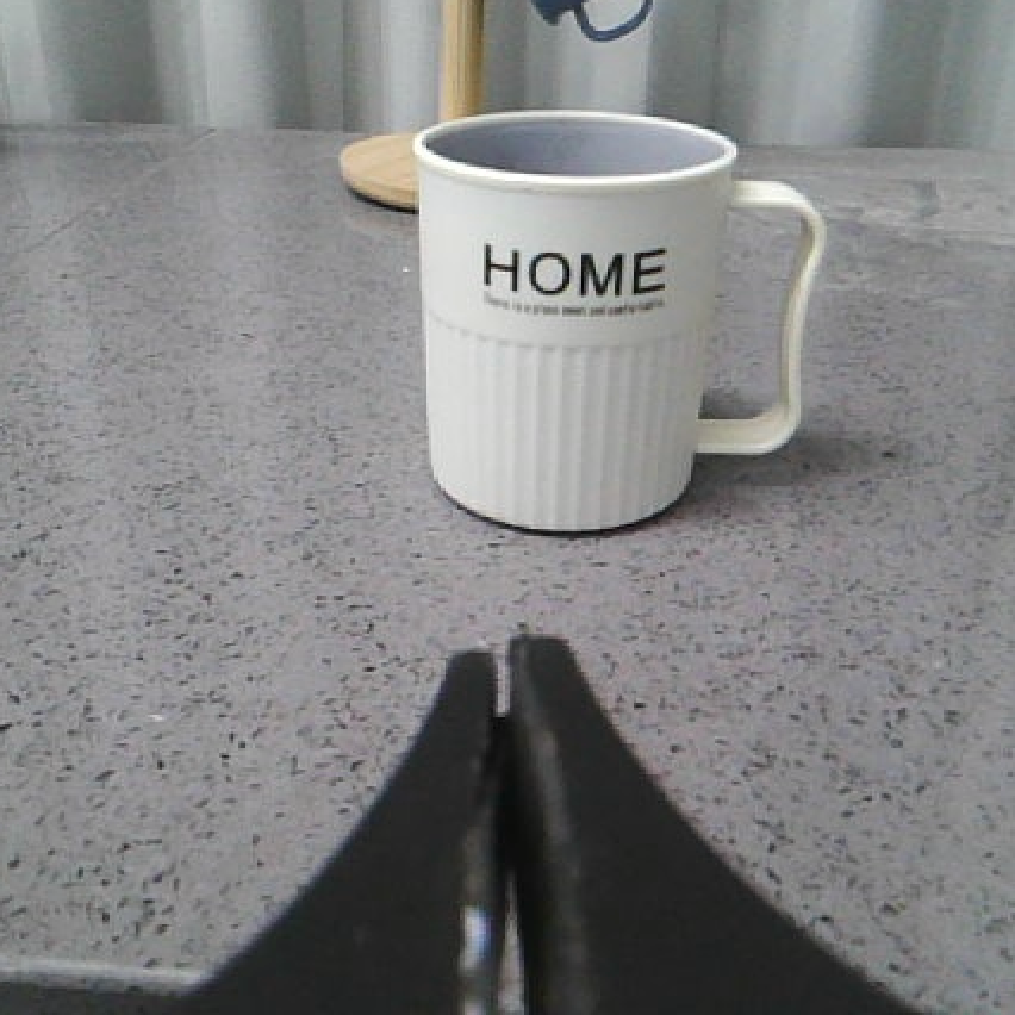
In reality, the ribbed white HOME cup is 0.104 m wide.
